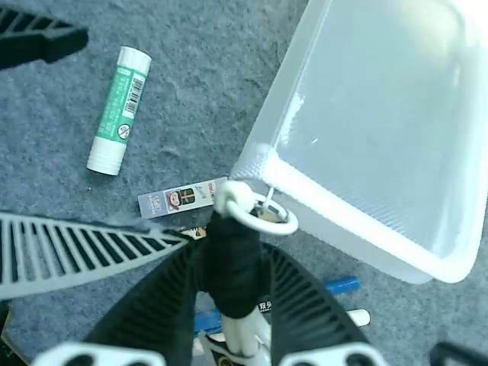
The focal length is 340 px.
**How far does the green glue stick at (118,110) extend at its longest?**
0.083 m

